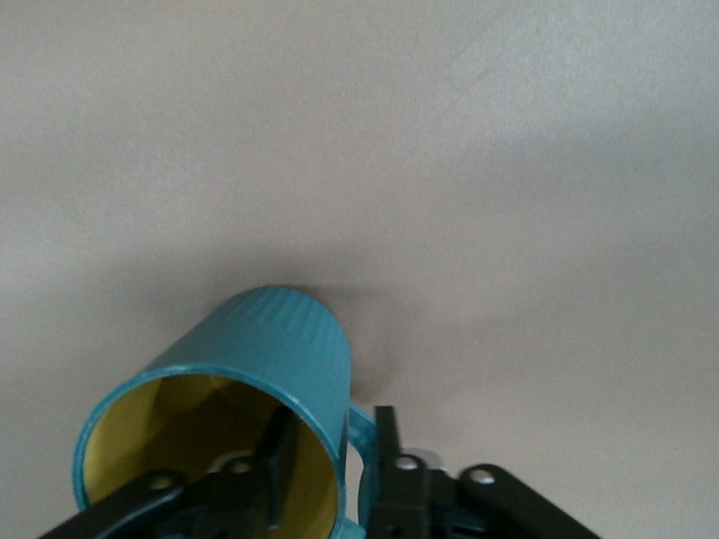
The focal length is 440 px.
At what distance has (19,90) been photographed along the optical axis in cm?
19.5

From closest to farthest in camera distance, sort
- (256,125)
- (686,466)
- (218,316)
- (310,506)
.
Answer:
(310,506) < (218,316) < (256,125) < (686,466)

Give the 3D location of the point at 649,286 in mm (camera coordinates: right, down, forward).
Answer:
(136, 7, 204)

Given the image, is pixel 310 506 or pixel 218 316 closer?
pixel 310 506

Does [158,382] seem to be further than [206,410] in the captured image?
No

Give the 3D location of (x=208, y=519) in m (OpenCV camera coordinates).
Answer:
(-0.032, 0.051, 0.089)

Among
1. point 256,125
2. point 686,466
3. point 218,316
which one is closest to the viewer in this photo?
point 218,316

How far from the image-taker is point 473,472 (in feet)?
0.360

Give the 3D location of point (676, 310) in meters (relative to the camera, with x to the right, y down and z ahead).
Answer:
(0.150, 0.019, 0.206)

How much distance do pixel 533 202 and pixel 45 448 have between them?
0.286m

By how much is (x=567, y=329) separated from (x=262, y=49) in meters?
0.191

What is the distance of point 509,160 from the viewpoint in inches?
7.63

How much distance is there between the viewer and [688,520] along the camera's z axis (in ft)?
0.753

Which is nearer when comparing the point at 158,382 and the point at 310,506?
the point at 310,506

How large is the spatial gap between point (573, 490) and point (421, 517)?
183 mm

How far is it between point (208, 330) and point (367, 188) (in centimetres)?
9.3

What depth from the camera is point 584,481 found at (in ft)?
0.744

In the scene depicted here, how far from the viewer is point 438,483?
0.377ft

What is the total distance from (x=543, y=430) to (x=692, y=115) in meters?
0.162

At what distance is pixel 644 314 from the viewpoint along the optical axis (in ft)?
0.678

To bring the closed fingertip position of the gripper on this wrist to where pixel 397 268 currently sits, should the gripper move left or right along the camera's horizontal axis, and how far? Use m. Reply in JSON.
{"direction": "right", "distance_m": 0.027}

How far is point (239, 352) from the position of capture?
0.450ft

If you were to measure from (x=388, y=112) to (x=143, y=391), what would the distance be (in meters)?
0.150

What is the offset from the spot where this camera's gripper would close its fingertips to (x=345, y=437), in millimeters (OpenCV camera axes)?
(5, -5, -22)

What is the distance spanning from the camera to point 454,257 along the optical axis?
20.4cm

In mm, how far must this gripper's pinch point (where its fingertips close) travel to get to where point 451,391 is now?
78

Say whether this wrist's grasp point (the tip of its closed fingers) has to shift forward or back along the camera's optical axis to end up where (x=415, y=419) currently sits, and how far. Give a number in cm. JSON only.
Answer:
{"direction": "forward", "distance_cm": 5.8}
